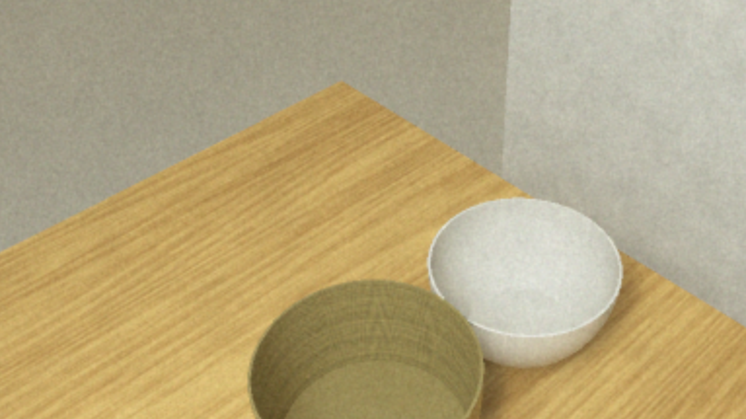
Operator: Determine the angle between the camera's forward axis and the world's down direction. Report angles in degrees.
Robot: 48 degrees
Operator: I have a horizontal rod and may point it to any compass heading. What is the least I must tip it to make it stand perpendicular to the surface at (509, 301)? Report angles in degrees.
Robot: 90 degrees
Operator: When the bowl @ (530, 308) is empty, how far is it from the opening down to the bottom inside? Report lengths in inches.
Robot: 3 inches
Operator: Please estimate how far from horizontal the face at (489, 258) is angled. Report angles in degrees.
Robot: 60 degrees
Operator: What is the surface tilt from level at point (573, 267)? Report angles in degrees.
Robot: 63 degrees
